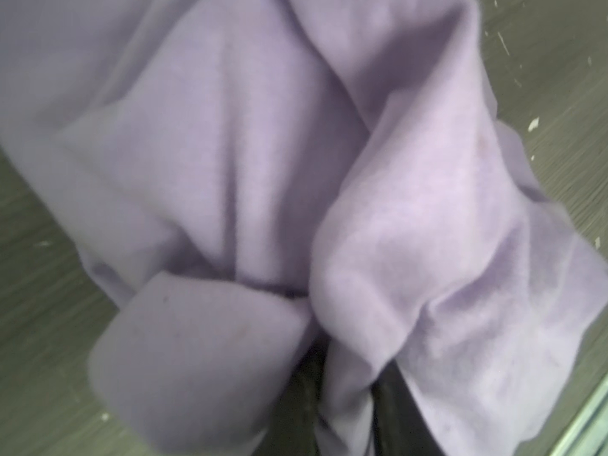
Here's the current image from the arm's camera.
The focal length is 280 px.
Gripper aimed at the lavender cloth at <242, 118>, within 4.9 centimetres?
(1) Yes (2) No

2

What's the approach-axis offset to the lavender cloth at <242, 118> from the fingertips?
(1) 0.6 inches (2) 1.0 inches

1

